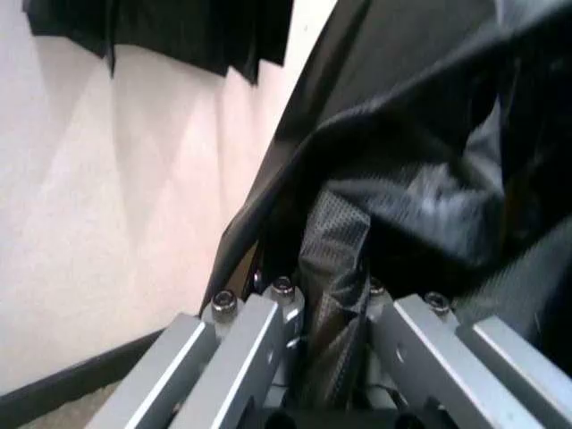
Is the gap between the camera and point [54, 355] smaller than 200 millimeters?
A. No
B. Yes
A
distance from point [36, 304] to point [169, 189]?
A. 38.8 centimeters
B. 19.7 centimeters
B
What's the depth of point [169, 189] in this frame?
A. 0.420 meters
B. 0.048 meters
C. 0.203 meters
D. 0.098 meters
A
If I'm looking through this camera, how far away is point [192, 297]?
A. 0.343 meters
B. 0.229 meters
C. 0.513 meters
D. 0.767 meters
C
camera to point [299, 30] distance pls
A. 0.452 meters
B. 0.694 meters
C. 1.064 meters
A
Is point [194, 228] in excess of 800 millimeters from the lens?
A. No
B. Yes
A
